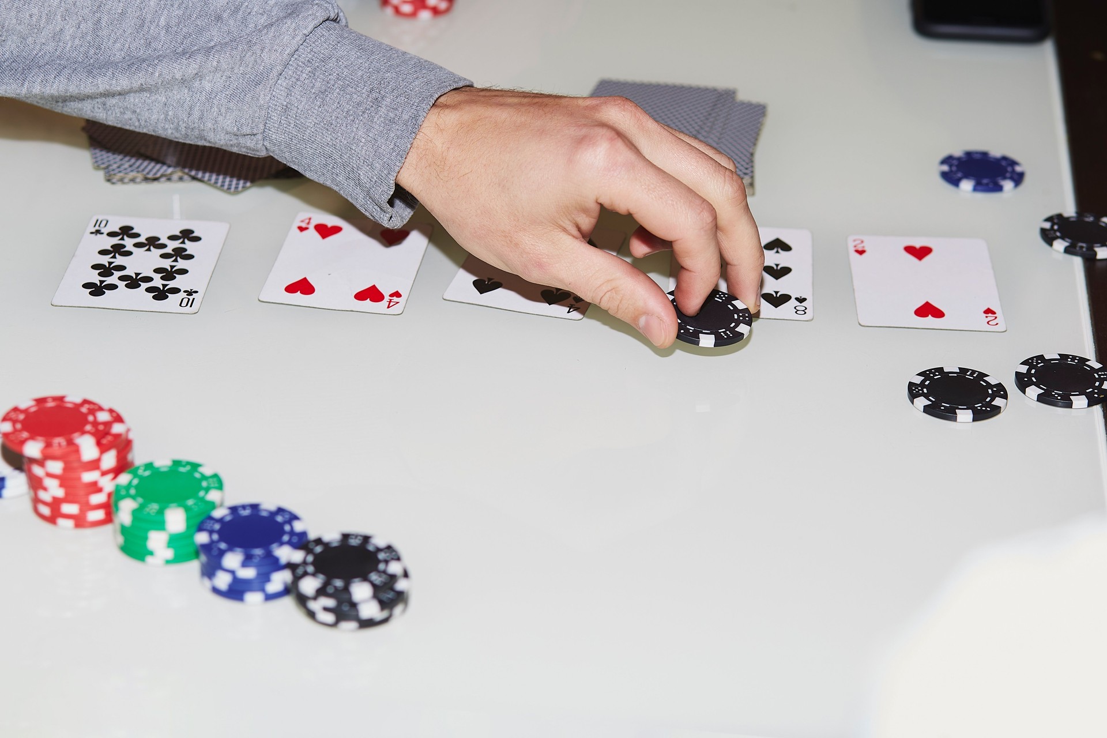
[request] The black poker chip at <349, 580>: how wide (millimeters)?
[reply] 41 millimeters
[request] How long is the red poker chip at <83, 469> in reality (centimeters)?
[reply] 3.7 centimeters
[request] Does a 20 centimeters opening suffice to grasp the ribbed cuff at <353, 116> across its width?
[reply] Yes
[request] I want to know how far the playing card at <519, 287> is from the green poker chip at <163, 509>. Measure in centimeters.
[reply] 21.4 centimeters
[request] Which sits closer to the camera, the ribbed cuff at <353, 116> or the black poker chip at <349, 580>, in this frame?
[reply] The black poker chip
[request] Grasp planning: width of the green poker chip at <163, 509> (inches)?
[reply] 1.6 inches
